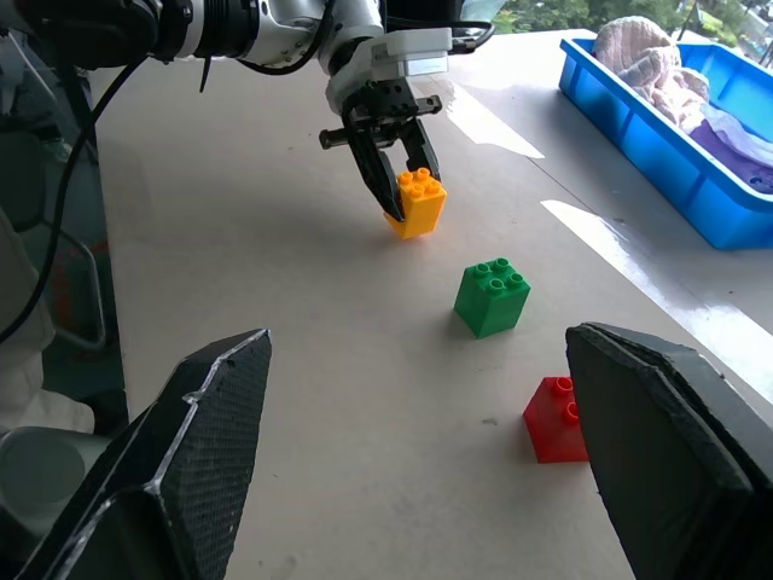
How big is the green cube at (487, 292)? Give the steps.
Physical size ≈ 5.1 cm
Edge pixels: (467, 268), (515, 325)
Size in the image = sqrt((515 - 467)^2 + (325 - 268)^2) = 75 px
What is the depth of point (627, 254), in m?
0.384
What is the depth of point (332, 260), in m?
0.351
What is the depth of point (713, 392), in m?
0.066
